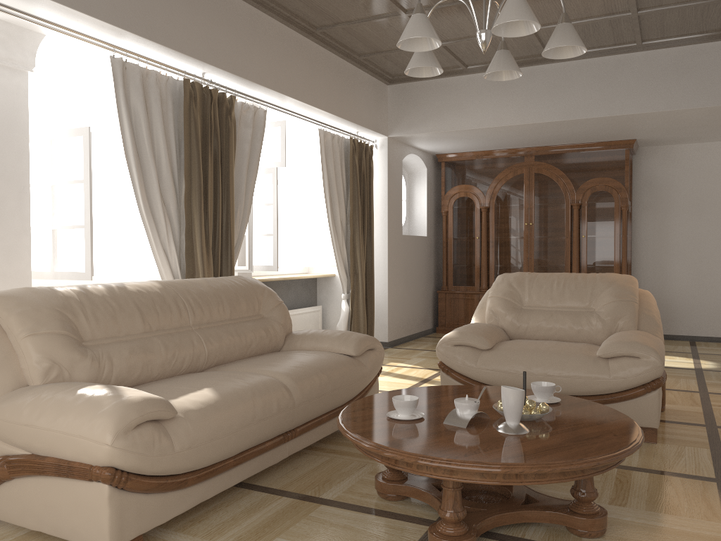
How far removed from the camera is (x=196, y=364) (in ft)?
10.1

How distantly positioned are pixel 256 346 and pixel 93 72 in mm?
2111

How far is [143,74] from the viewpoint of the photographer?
3.90 metres

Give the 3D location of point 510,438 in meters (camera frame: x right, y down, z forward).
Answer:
(0.52, 0.58, 2.18)

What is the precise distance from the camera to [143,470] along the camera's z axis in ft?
6.84

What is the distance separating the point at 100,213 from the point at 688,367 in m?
5.16

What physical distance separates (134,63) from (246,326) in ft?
5.79

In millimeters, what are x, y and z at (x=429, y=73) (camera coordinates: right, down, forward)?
(300, -859, 2725)

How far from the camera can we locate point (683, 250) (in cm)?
732

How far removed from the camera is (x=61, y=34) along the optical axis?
11.8 feet

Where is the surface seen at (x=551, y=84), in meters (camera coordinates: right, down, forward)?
(1.84, -1.79, 6.01)

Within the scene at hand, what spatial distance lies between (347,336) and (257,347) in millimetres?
532

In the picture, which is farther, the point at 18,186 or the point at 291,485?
the point at 18,186

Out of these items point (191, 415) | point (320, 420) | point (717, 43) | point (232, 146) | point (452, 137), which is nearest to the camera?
point (191, 415)

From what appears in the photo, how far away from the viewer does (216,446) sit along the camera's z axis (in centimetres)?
239

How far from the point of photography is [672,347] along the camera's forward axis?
6.80m

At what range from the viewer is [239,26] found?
4458 millimetres

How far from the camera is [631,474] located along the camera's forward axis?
2.92m

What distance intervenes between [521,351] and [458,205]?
4.43m

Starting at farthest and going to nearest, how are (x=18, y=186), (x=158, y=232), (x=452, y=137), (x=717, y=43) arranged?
(x=452, y=137) → (x=717, y=43) → (x=158, y=232) → (x=18, y=186)

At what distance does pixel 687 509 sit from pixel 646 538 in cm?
38

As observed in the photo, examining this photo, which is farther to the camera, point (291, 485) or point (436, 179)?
point (436, 179)

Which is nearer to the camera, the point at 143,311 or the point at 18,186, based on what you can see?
the point at 143,311
